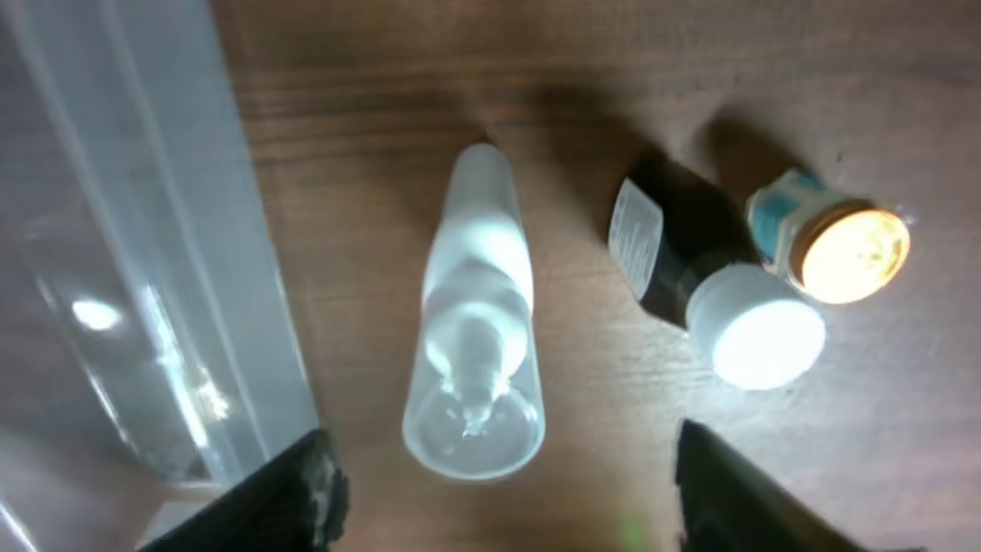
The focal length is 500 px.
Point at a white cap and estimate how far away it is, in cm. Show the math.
Position in the image: (754, 322)
Edges: (705, 280), (799, 374)
Apparent size = √((799 − 705)² + (374 − 280)²) = 133 px
True size ≈ 3.5 cm
Depth = focal length × true size / apparent size = 500 × 3.5 / 133 = 13.2 cm
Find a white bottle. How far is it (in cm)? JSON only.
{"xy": [475, 416], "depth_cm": 10.5}
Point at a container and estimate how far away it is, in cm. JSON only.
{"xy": [833, 239], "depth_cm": 18.4}
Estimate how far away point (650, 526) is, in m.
0.325
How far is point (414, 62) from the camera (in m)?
0.202
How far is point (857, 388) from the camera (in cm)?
27.8
